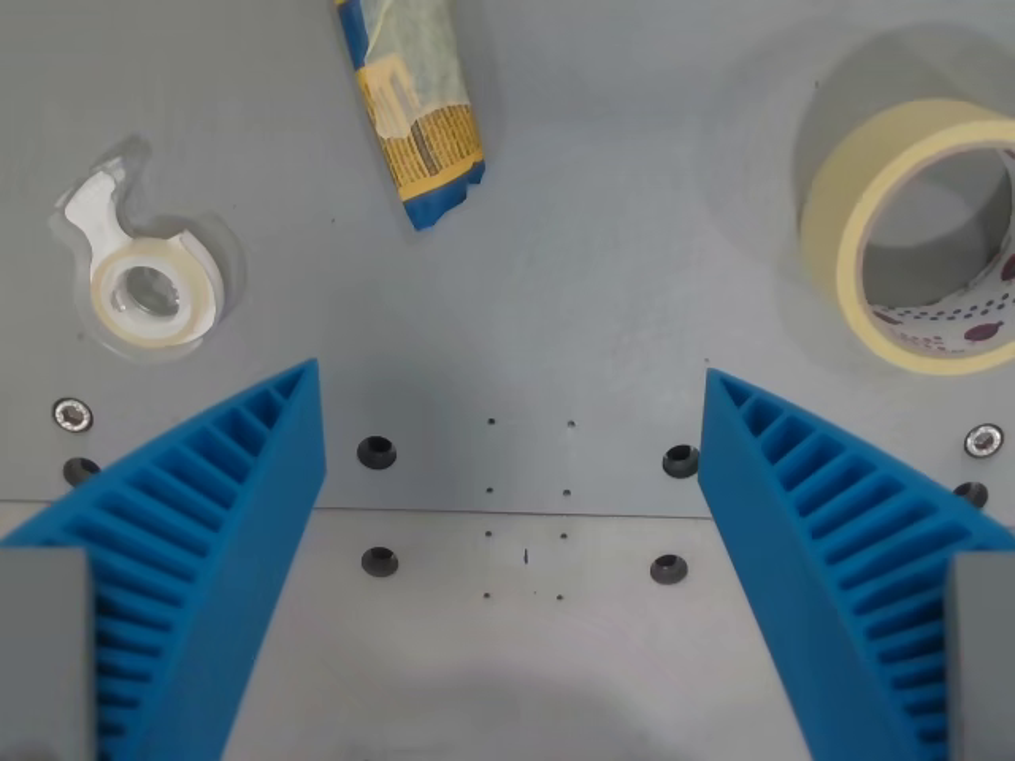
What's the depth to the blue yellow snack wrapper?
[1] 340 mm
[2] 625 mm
[1] 340 mm
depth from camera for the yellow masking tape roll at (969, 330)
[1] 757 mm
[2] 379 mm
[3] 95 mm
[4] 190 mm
[2] 379 mm
